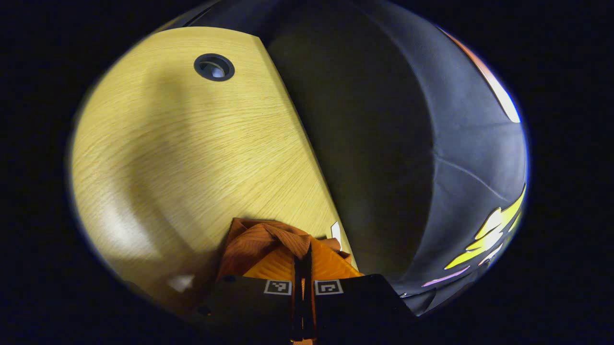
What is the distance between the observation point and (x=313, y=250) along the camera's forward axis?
107mm

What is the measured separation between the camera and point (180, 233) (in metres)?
0.07

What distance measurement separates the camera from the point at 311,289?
61mm

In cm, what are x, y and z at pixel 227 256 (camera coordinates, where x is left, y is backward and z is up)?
(5.7, -8.7, -6.6)

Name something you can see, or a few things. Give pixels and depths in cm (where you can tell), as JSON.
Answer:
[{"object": "orange garment", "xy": [261, 239], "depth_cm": 10.5}, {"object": "wooden table", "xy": [168, 153]}, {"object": "round dark grommet", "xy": [214, 67]}]

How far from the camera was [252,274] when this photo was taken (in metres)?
0.07

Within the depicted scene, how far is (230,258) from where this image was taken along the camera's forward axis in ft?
0.29

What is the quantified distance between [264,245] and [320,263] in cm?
4.6

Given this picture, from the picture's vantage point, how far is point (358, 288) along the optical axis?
5.1 cm

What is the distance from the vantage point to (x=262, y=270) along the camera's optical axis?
7.6cm

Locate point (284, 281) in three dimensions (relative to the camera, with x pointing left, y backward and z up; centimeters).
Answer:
(1.1, -6.0, -6.0)

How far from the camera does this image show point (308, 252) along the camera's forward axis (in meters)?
0.10

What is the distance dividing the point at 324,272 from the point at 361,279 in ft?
0.09
